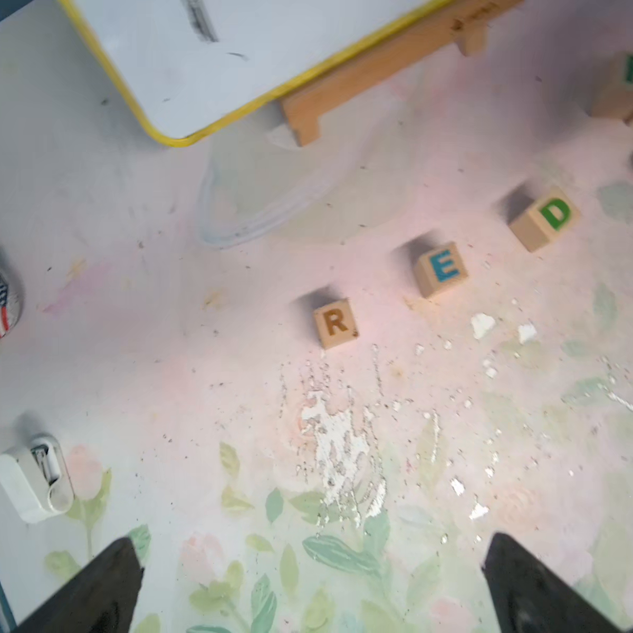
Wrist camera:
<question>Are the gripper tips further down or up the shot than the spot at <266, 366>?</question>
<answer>down</answer>
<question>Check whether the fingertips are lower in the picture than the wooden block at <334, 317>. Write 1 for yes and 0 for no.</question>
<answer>1</answer>
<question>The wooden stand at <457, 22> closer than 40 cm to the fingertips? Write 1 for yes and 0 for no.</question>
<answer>1</answer>
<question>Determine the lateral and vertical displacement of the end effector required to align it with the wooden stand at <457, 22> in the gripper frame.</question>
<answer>right 10.4 cm, then up 16.1 cm</answer>
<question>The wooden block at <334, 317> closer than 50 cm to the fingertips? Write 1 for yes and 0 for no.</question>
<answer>1</answer>
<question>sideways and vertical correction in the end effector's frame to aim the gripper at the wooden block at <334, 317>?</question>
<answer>right 1.8 cm, then down 2.4 cm</answer>
